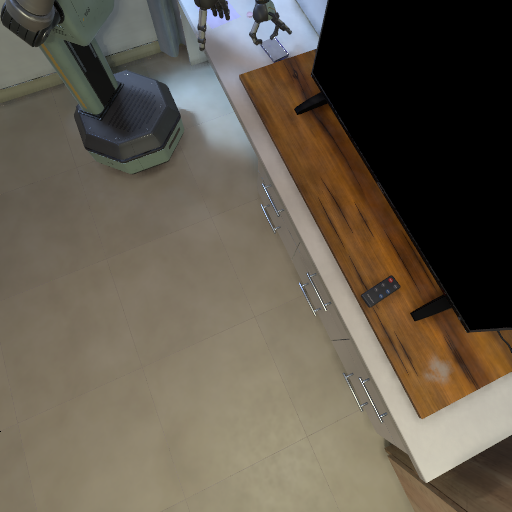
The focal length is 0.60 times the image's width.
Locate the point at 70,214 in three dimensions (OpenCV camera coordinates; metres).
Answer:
(-1.029, -0.230, 1.751)

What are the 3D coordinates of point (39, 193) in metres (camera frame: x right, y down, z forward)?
(-1.223, -0.353, 1.783)

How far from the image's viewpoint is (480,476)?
100.9 cm

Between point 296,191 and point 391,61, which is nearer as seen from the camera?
point 391,61

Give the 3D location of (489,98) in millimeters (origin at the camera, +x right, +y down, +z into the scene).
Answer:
(484, -326, 654)

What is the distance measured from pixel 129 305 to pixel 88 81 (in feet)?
3.545

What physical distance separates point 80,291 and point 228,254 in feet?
2.582

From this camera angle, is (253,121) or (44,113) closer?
(253,121)

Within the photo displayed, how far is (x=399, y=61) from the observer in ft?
2.736

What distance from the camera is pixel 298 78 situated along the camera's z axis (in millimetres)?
1329

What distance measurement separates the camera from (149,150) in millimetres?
1667

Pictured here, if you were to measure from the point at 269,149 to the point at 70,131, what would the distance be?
1.375 metres

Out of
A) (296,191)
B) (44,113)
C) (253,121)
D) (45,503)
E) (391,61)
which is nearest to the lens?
(391,61)

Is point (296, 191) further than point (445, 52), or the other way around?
point (296, 191)

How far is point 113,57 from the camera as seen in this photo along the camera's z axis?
6.499ft

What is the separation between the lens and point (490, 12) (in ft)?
1.935

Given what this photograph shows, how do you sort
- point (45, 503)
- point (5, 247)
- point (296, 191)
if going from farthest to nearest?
point (5, 247) → point (45, 503) → point (296, 191)

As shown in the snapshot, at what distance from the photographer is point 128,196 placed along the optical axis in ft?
5.864

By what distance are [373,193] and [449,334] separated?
552 millimetres

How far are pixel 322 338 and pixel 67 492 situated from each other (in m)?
1.337

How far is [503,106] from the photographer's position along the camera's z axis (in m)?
0.634

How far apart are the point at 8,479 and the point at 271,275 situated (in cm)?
150.1

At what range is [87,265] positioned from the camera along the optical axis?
167.3cm
